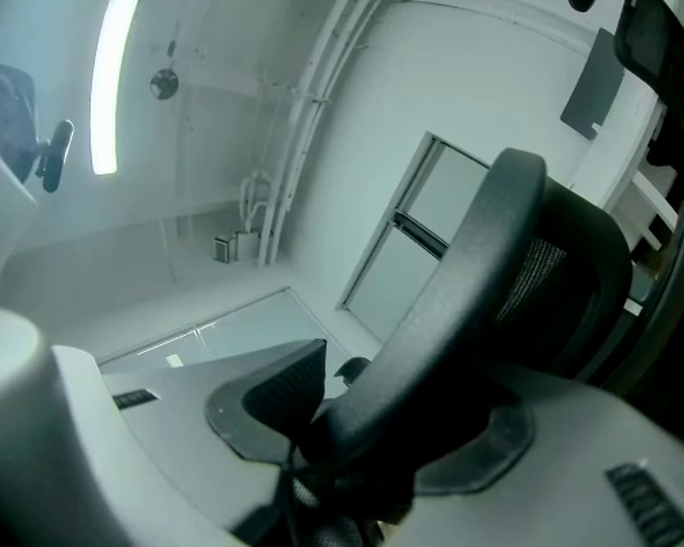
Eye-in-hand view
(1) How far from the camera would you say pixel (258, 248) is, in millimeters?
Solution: 2662 mm.
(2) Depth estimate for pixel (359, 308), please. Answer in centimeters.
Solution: 243.6 cm.
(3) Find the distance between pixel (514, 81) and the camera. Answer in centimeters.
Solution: 65.8 cm.
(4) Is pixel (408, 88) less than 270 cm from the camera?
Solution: Yes.
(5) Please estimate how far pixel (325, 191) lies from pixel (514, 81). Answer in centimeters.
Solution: 186.7 cm.
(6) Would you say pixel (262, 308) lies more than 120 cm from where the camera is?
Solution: Yes.
